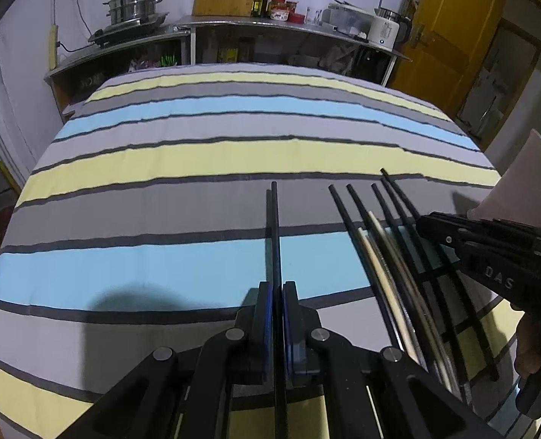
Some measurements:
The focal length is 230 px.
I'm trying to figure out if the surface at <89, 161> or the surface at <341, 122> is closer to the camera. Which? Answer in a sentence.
Comparing the surface at <89, 161> and the surface at <341, 122>, the smaller distance from the camera belongs to the surface at <89, 161>.
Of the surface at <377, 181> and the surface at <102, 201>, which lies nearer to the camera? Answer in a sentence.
Out of the surface at <377, 181> and the surface at <102, 201>, closest to the camera is the surface at <102, 201>.
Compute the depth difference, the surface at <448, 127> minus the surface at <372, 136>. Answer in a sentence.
Seen from the camera, the surface at <448, 127> lies further off than the surface at <372, 136> by about 4.4 in.
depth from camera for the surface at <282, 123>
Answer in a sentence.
From the lens, the surface at <282, 123> is about 9.3 in away.
